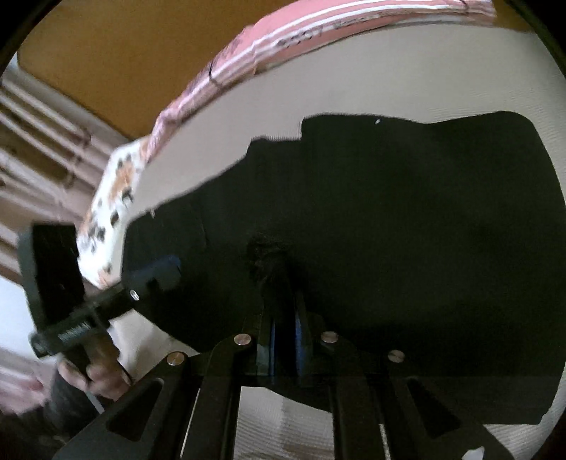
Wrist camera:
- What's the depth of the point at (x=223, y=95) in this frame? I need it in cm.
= 45.9
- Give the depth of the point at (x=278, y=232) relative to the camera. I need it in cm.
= 18.5
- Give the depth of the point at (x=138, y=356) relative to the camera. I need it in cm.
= 28.3
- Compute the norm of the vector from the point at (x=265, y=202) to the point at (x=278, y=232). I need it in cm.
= 3.7
